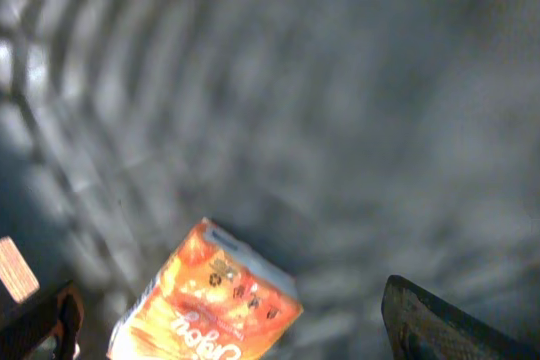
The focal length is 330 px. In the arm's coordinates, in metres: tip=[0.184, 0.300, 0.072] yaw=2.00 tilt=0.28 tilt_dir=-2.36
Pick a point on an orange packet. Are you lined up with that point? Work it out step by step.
Orange packet: at (216, 309)
Spot straight below the gripper: (239, 255)
Offset right in the image: about -0.008 m
Offset up in the image: about -0.020 m
Image right, in the arm's axes = (cos(yaw), sin(yaw)) = (cos(2.00), sin(2.00)) = (-0.416, 0.909)
Image up, in the arm's axes = (-sin(yaw), cos(yaw)) = (-0.909, -0.416)
Move = offset right * image right + offset up * image up = -0.008 * (-0.416, 0.909) + (-0.020) * (-0.909, -0.416) = (0.022, 0.001) m
New position = tip + move = (0.184, 0.300) + (0.022, 0.001) = (0.206, 0.301) m
Length of the move = sqrt(0.022^2 + 0.001^2) = 0.022 m
Lined up (within 0.02 m)? 0.022 >= 0.02, so no
